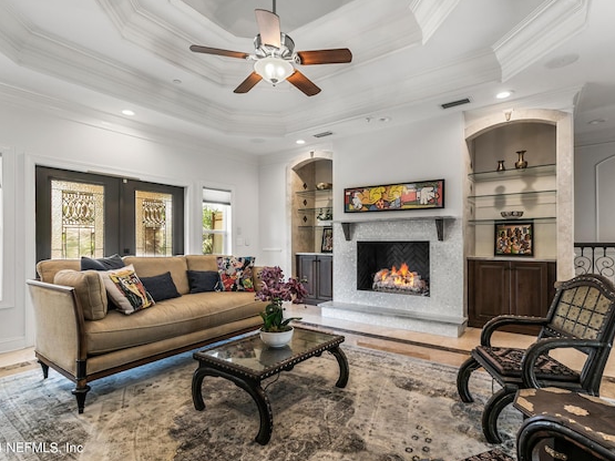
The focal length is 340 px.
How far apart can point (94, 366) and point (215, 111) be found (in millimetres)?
3634

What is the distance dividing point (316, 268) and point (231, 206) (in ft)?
6.22

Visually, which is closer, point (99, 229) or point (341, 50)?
point (341, 50)

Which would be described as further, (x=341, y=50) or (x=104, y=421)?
(x=341, y=50)

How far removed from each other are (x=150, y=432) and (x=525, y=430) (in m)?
2.02

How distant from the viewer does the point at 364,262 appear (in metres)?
5.16

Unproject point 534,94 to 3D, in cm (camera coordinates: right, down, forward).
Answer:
(258, -154, 379)

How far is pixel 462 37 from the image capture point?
316 cm

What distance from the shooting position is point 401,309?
4.64m

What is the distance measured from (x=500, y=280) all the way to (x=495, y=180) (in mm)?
1376

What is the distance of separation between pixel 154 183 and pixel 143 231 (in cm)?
72

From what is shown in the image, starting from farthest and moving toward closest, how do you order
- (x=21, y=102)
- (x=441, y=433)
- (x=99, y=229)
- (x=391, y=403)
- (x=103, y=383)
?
(x=99, y=229), (x=21, y=102), (x=103, y=383), (x=391, y=403), (x=441, y=433)

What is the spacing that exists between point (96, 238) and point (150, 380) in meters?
2.40

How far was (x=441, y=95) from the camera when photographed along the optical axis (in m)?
3.81

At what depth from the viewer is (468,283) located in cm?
439

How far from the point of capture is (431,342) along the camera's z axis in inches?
148

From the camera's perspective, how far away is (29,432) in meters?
2.09

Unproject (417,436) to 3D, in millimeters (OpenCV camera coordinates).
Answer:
(652, 1219, 1982)

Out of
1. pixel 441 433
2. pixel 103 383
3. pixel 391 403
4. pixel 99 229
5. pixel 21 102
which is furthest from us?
pixel 99 229

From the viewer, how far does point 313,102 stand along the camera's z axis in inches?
189

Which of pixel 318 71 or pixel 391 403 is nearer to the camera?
pixel 391 403

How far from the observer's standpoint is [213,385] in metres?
2.74

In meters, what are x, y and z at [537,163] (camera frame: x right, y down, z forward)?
(3.06, -0.89, 4.40)
